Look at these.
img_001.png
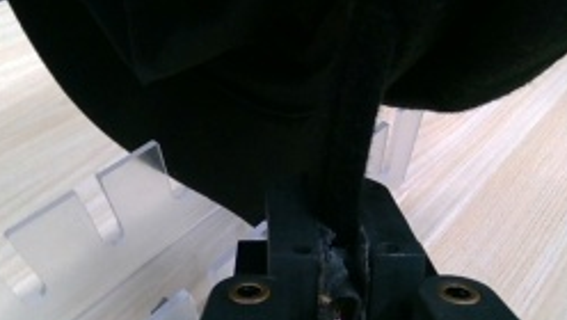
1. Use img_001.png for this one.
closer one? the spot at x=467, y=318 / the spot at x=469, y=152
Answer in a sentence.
It's the spot at x=467, y=318.
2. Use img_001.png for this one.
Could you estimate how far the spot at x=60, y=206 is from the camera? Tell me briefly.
Around 182 mm.
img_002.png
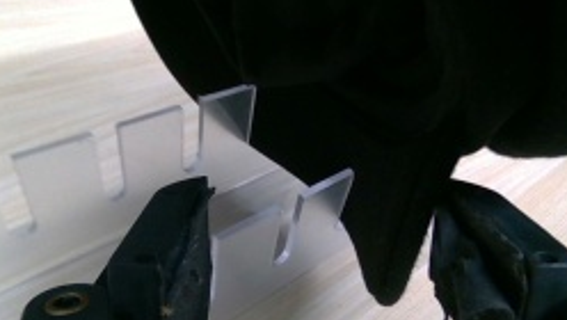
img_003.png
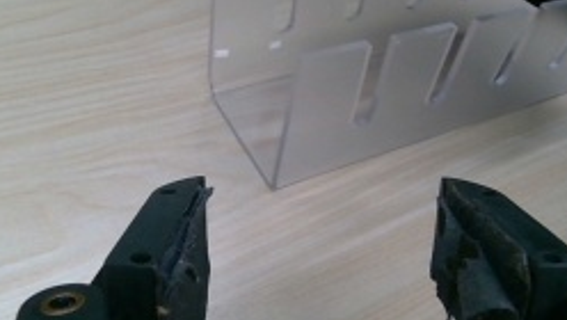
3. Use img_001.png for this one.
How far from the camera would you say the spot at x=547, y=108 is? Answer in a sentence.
That's 353 mm.
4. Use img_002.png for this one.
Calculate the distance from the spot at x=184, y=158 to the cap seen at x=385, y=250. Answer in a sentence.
The distance is about 120 mm.
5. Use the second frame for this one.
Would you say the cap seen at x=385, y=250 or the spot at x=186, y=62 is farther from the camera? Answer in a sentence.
It would be the spot at x=186, y=62.
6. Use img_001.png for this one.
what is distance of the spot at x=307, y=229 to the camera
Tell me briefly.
Roughly 88 mm.
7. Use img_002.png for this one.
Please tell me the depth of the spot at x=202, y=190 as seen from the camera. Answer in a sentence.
The depth is 98 mm.
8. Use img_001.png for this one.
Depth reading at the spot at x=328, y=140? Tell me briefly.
86 mm or so.
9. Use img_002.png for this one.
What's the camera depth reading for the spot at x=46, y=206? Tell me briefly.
Approximately 187 mm.
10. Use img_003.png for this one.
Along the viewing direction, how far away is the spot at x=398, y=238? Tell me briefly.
Roughly 201 mm.
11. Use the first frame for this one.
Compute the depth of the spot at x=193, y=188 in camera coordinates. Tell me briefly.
218 mm.
